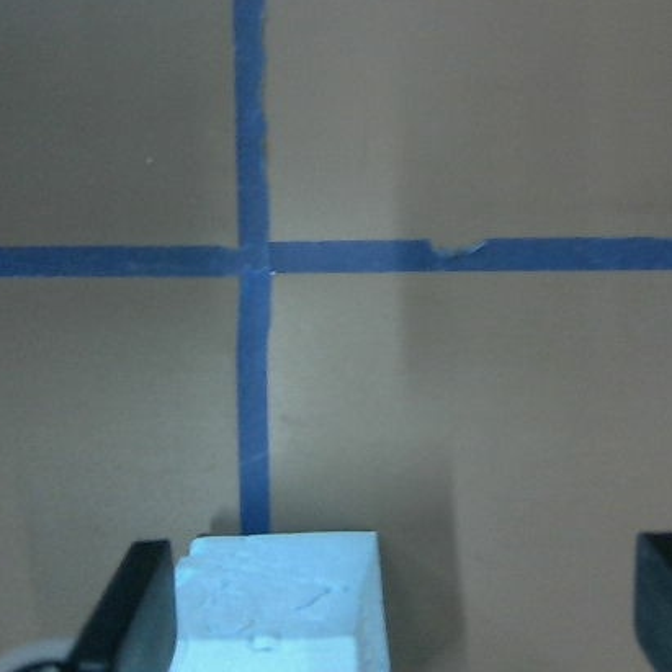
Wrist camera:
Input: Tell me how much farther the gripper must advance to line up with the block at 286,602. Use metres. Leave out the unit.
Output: 0.043
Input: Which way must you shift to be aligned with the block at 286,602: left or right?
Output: left
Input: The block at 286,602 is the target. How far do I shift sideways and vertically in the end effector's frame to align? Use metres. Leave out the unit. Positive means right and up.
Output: [-0.027, -0.035]
